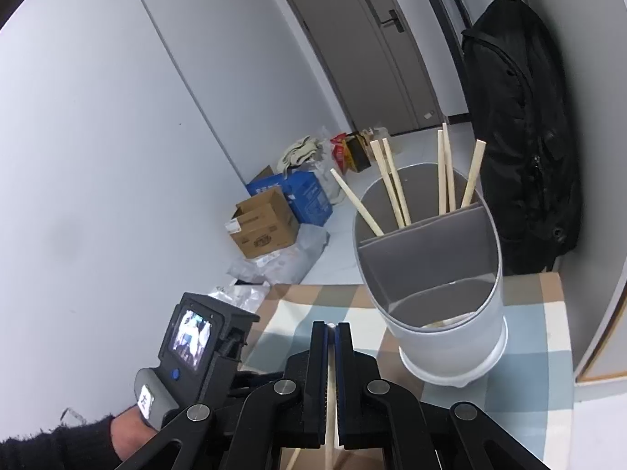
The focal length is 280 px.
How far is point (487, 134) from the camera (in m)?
0.334
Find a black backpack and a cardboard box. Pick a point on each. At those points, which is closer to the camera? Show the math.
Black backpack: pixel (517, 94), depth ≈ 25.0 cm
Cardboard box: pixel (264, 226), depth ≈ 115.8 cm
Comparison: 25.0 < 115.8
Answer: black backpack
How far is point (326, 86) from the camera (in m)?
2.135
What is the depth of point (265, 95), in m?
1.547
